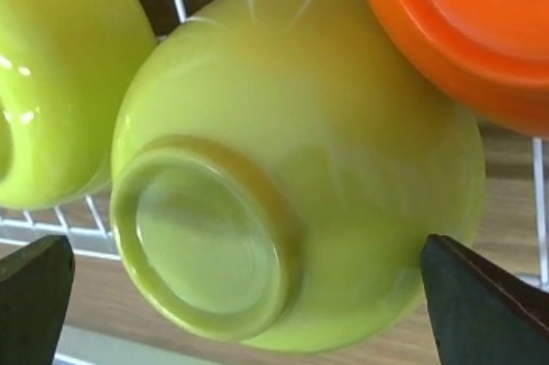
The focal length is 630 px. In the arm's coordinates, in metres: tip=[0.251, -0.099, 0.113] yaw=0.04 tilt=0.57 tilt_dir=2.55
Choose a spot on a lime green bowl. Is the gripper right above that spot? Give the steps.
Lime green bowl: pixel (290, 164)
Where the gripper would land: (244, 251)
Error right in the picture ≈ 0.007 m
Error up in the picture ≈ 0.021 m
Picture right, in the arm's axes = (cos(yaw), sin(yaw)) = (cos(0.04), sin(0.04)) = (0.999, 0.040)
Picture up, in the arm's axes = (-sin(yaw), cos(yaw)) = (-0.040, 0.999)
Move = error right × picture right + error up × picture up = 0.007 × (0.999, 0.040) + 0.021 × (-0.040, 0.999) = (0.006, 0.021) m
New position = tip + move = (0.251, -0.099) + (0.006, 0.021) = (0.257, -0.078) m
Length of the move = √(0.006² + 0.021²) = 0.022 m
Lined up (within 0.02 m)? 0.022 ≥ 0.02, so no
